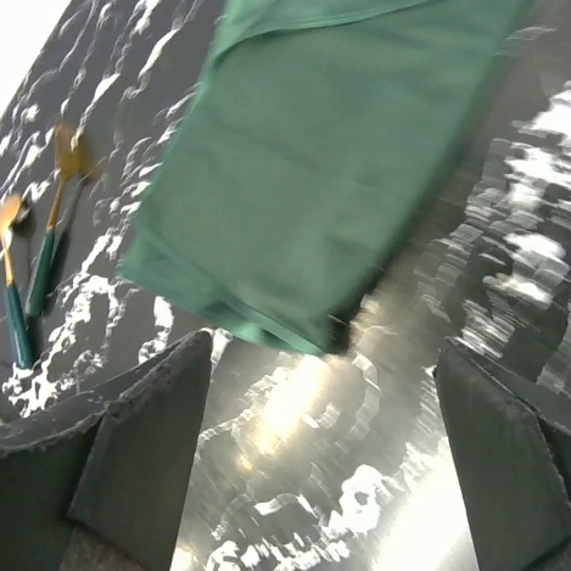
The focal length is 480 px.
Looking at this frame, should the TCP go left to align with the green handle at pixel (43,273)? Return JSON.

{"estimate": true}

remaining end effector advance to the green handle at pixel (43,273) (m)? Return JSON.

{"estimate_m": 0.219}

